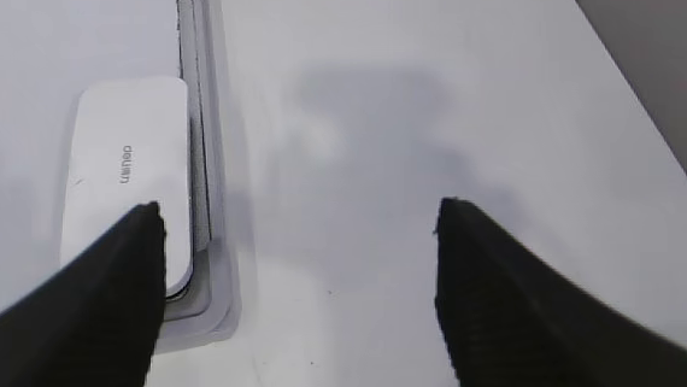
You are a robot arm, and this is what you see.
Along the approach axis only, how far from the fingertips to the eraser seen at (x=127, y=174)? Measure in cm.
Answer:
about 16.2 cm
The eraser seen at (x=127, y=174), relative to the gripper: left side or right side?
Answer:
left
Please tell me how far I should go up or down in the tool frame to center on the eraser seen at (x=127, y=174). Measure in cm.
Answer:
down 7.8 cm
